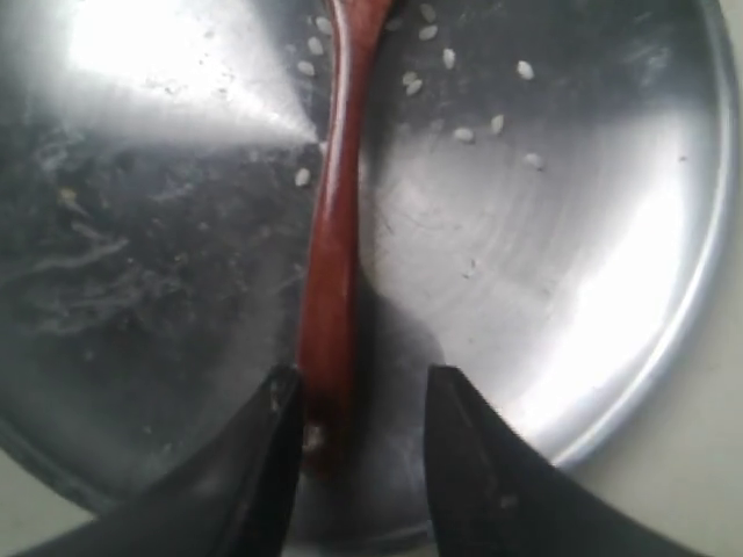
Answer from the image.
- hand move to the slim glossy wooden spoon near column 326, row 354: left by 9 mm, up by 2 mm and forward by 17 mm
